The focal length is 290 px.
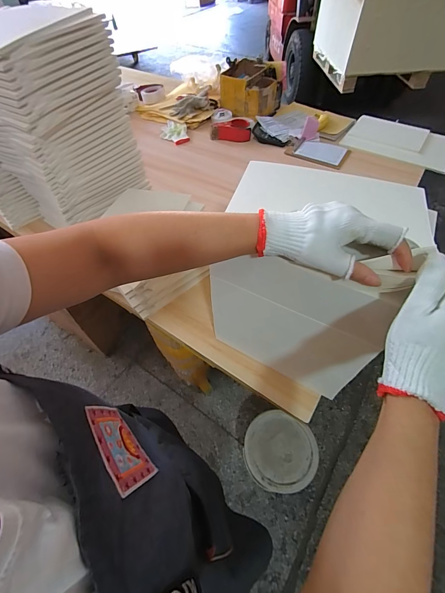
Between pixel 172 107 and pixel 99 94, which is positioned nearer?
pixel 99 94

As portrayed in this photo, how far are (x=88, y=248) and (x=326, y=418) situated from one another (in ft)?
4.267

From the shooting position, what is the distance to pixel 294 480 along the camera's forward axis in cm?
100.0

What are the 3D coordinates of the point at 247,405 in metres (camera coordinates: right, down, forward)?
(0.110, 0.475, 1.342)

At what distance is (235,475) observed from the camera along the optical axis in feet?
3.978

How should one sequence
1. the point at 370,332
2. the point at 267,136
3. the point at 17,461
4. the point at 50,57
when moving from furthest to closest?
1. the point at 267,136
2. the point at 50,57
3. the point at 370,332
4. the point at 17,461

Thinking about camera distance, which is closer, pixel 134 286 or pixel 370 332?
pixel 370 332

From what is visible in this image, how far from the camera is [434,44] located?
1.491 m

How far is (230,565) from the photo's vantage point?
1.457ft

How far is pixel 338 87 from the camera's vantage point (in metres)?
1.847

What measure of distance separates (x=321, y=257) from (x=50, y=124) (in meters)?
0.591

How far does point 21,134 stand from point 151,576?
0.717 meters

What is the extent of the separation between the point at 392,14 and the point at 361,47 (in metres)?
0.194

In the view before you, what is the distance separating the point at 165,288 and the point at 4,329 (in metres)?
0.424

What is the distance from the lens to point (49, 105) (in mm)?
538

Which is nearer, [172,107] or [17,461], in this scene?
[17,461]

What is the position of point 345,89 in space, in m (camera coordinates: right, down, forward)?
(0.807, -1.358, 1.827)

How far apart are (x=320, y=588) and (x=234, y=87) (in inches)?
55.34

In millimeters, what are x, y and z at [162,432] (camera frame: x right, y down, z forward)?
(-97, 216, 490)

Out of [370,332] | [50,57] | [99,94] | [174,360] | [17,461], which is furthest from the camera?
[174,360]

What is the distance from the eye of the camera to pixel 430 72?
1.704 metres

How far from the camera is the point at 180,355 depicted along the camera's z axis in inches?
36.62

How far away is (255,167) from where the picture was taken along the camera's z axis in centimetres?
48.0
